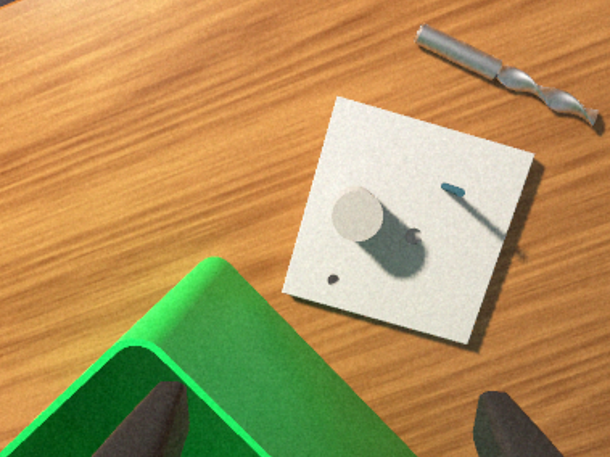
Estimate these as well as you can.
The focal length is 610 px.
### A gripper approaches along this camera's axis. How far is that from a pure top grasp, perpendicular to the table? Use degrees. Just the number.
8

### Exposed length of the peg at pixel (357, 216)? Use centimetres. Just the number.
3

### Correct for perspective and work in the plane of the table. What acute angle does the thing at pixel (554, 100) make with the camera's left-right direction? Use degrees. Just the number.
24

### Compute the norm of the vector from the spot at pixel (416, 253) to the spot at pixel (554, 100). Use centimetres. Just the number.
11

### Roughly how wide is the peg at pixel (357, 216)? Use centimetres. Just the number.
3

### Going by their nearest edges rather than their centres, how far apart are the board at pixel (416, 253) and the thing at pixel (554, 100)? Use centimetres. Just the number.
3

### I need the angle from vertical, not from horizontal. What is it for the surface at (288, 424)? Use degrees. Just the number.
0

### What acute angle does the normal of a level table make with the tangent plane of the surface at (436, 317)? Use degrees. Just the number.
90

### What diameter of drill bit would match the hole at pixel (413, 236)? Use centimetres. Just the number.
1

